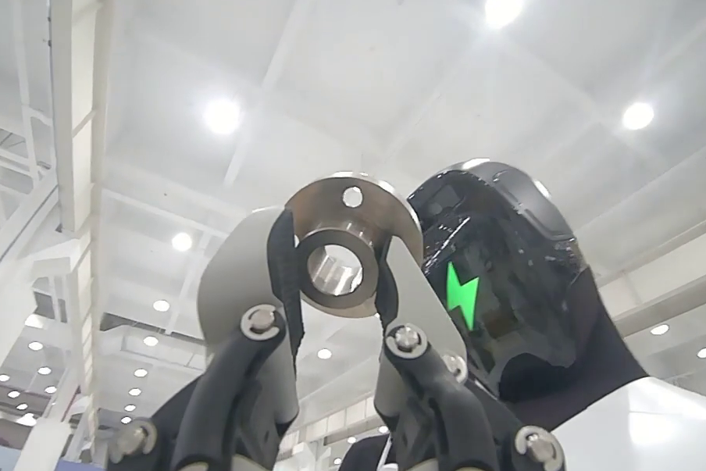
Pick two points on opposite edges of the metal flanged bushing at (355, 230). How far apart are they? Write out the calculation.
Real size ≈ 5.4 cm
Edges: (345, 172), (371, 315)
Size in the image = √((371 − 345)² + (315 − 172)²) = 145 px
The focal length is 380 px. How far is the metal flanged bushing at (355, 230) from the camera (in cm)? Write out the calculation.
Distance from the camera = focal length × real size / size in the image = 380 × 5.4 / 145 = 14.2 cm
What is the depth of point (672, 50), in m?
4.621
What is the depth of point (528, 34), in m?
4.689
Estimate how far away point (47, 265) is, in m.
5.996
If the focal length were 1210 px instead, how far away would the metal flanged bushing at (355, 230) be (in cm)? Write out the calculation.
Distance from the camera = focal length × real size / size in the image = 1210 × 5.4 / 145 = 45.1 cm
